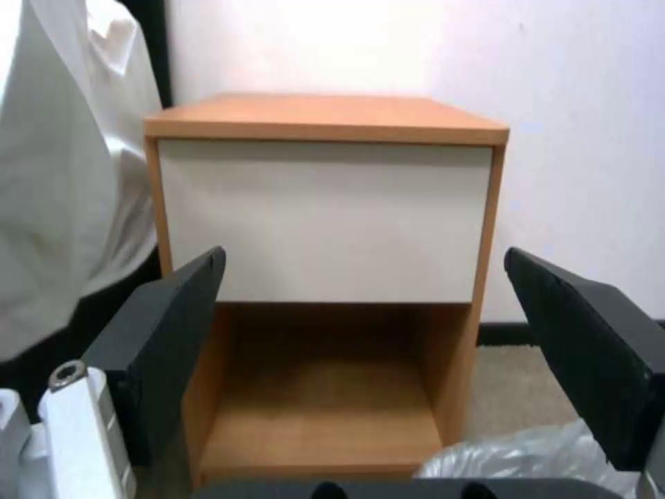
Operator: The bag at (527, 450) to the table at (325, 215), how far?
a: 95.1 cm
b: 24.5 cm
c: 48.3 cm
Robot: b
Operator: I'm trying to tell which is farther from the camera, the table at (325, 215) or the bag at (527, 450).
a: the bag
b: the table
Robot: b
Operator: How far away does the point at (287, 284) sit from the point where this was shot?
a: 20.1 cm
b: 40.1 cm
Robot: b
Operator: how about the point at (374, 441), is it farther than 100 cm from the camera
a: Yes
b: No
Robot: b
